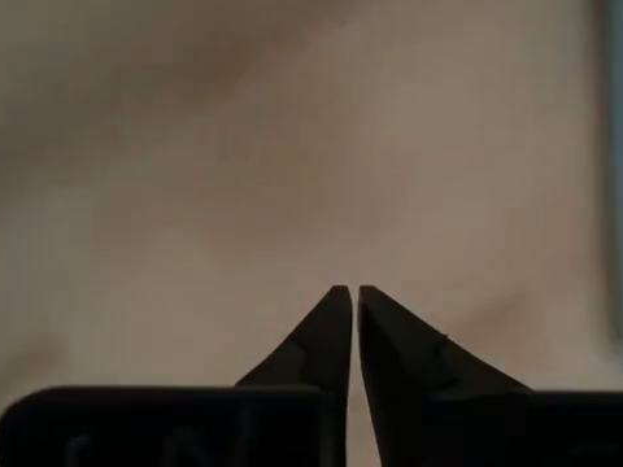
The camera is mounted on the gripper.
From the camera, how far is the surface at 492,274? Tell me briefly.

Roughly 5.9 in from the viewpoint.

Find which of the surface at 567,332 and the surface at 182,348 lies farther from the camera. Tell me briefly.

That would be the surface at 567,332.

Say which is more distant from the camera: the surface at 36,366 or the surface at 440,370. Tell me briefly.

That would be the surface at 36,366.

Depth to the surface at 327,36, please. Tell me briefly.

I'd estimate 4.5 in.

